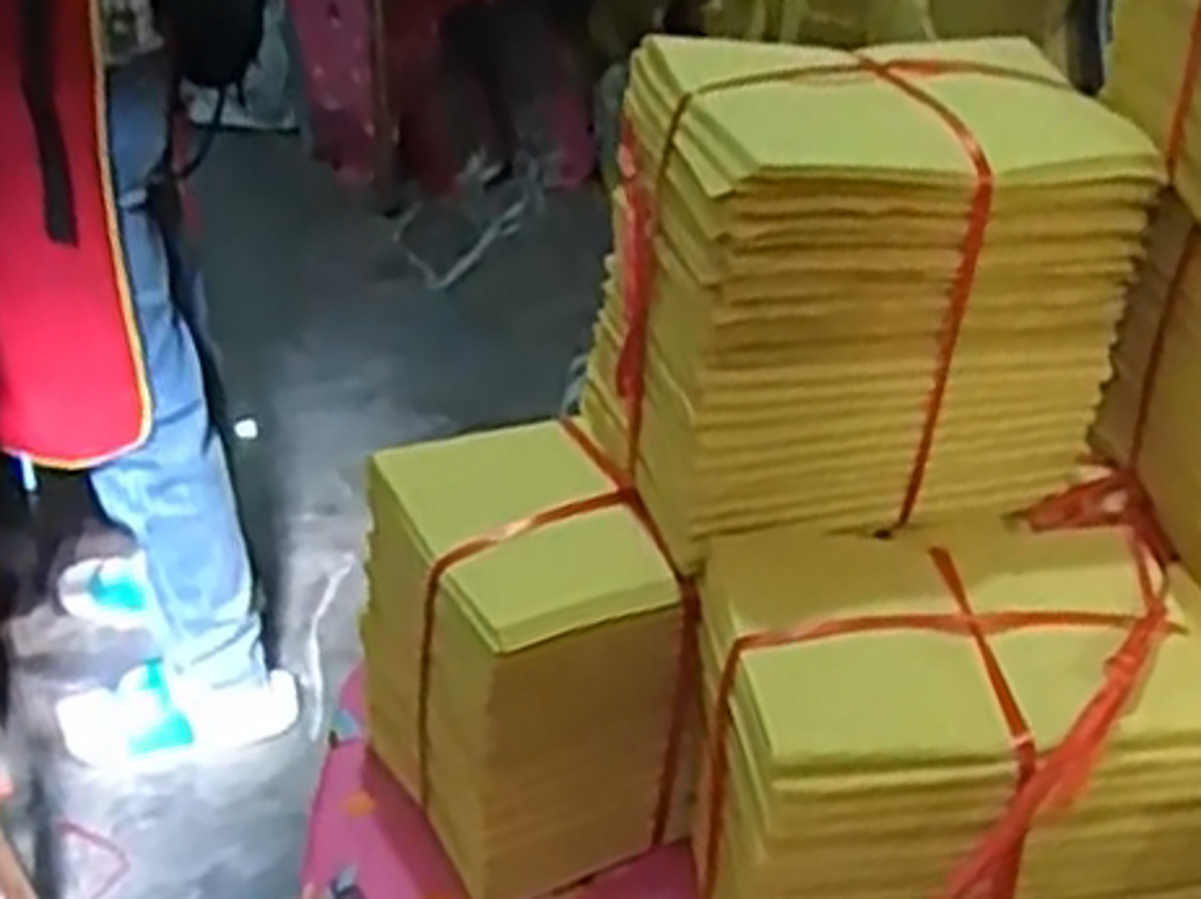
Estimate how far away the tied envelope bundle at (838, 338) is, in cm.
63.2
